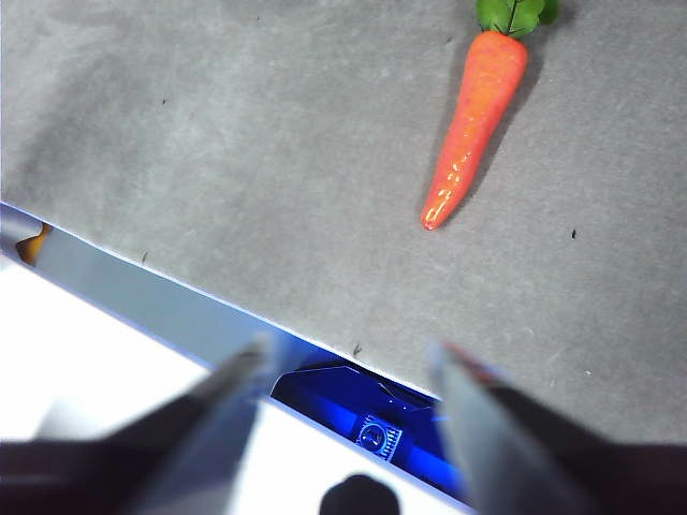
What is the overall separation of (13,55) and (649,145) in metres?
0.71

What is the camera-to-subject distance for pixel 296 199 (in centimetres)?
39.5

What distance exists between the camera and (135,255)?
1.444 feet

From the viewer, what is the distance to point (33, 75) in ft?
1.90

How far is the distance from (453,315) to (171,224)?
26.5 cm

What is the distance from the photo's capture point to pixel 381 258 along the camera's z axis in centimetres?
35.5

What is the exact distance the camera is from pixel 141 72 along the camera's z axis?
0.51 metres

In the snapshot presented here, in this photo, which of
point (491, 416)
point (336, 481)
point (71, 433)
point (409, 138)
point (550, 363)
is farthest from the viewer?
point (71, 433)

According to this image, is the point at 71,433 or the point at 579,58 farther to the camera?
the point at 71,433

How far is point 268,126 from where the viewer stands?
42.5cm

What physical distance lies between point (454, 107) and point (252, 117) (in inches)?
7.10

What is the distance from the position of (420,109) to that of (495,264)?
137 mm

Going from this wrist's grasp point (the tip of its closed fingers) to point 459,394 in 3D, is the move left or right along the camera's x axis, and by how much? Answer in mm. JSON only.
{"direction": "right", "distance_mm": 23}

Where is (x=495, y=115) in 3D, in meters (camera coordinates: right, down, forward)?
(0.096, -0.095, 0.326)

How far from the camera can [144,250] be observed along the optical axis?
0.44 meters

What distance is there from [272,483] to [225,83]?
349mm

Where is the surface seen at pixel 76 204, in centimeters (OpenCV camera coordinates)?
(-27.6, -5.2, 48.7)

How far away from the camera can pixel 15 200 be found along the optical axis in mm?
525

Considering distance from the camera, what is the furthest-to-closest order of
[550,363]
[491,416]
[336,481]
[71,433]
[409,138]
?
[71,433]
[409,138]
[336,481]
[550,363]
[491,416]

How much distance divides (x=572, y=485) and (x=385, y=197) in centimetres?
30.9

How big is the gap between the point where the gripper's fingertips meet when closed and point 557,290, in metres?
0.21

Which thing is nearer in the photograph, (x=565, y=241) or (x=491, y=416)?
(x=491, y=416)

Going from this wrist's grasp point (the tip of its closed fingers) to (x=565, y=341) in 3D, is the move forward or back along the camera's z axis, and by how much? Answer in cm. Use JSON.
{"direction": "forward", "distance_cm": 16.2}

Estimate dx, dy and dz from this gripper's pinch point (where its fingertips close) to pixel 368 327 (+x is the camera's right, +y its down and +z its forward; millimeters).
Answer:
(12, 25, 210)

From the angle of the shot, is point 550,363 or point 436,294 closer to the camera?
point 550,363

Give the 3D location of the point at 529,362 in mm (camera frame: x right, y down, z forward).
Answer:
(110, 66, 300)

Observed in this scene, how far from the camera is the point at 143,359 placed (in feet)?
1.33
